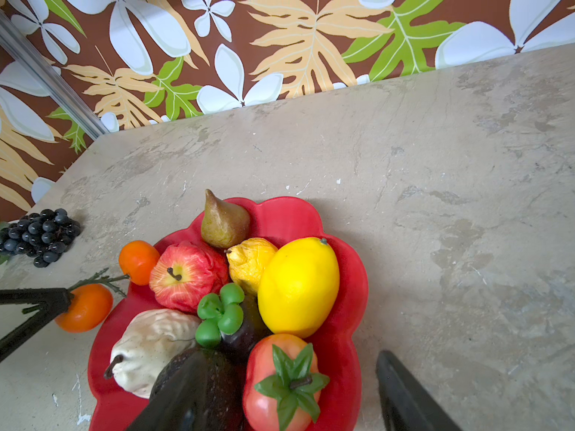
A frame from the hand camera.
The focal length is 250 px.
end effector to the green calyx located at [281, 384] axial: 3.7 centimeters
